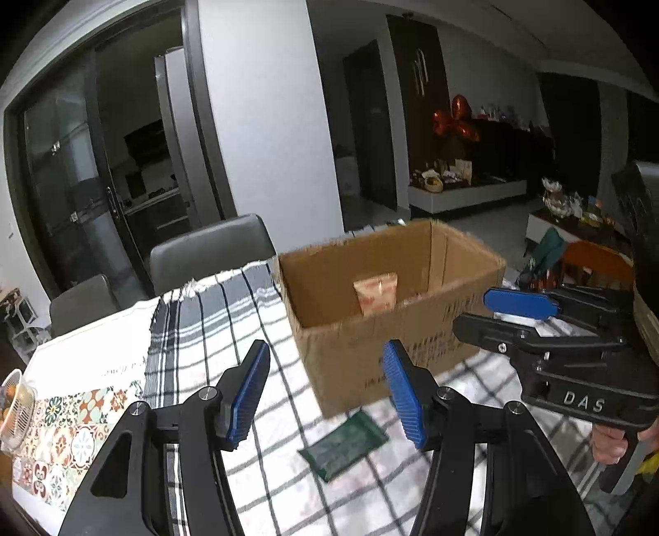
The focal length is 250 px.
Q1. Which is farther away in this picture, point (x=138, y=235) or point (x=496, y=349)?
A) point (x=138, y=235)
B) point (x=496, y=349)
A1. A) point (x=138, y=235)

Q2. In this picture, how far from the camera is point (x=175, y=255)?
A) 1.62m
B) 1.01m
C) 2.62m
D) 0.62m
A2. D) 0.62m

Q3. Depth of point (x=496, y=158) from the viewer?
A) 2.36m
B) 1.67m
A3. A) 2.36m

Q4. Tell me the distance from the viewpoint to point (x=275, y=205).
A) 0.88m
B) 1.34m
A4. B) 1.34m

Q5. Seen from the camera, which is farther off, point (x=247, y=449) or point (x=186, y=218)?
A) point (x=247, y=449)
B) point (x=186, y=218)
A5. B) point (x=186, y=218)

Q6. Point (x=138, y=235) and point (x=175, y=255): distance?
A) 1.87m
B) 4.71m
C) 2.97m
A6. C) 2.97m

